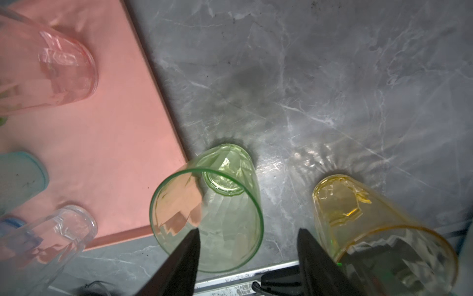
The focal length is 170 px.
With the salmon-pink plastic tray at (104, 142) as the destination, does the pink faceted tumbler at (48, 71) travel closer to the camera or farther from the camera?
Farther.

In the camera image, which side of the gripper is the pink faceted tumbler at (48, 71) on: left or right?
Left.

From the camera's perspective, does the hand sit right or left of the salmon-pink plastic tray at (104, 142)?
Right.

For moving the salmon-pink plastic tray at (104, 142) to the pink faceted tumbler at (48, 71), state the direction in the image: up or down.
Up.

